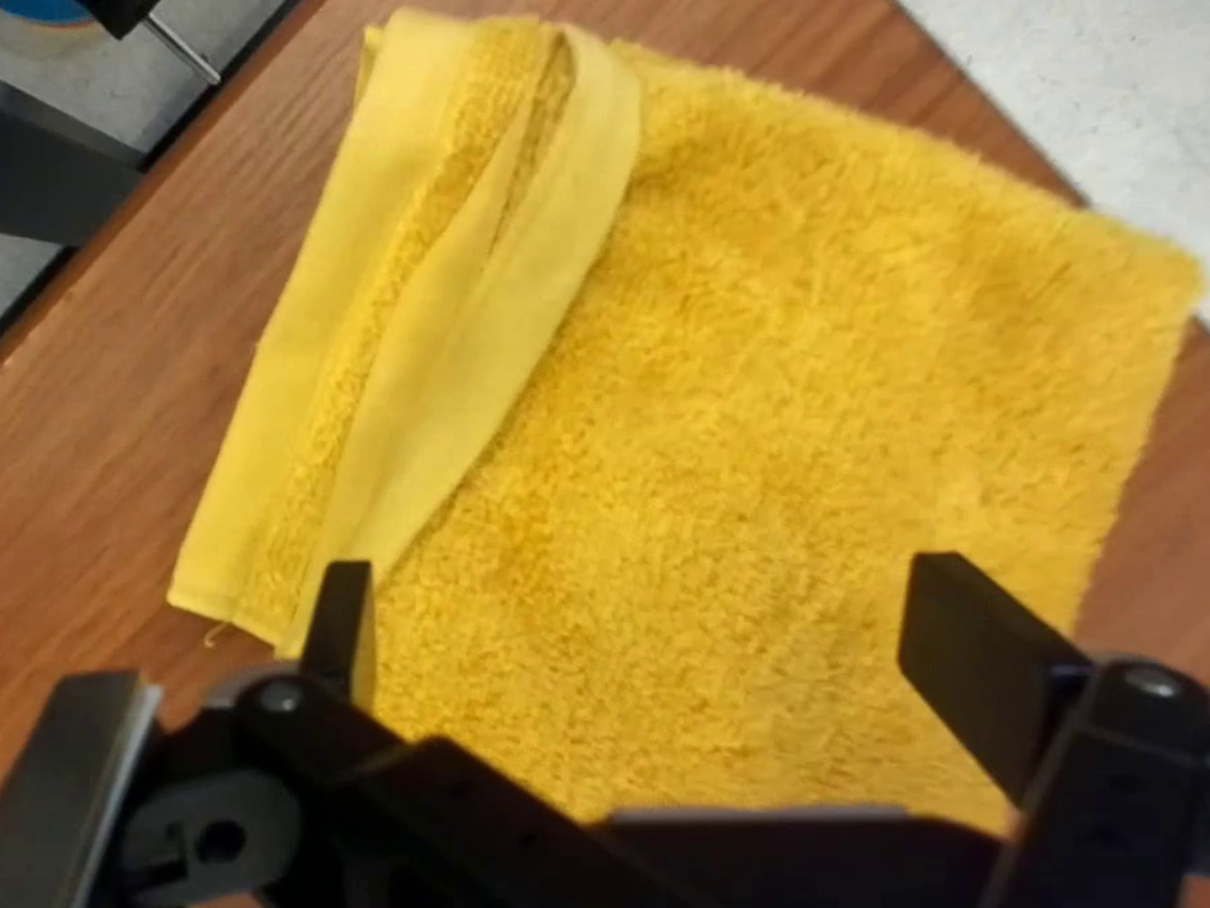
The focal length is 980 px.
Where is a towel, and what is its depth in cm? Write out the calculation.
Pixel: (703, 352)
Edges: (279, 304), (1081, 595)
Size in pixels = √((1081 − 279)² + (595 − 304)²) = 853 px
True size ≈ 17.9 cm
Distance from the camera = focal length × true size ÷ size in pixels = 980 × 17.9 ÷ 853 = 20.6 cm
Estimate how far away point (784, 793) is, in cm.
21.9
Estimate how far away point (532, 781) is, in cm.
21.8
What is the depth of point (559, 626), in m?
0.21
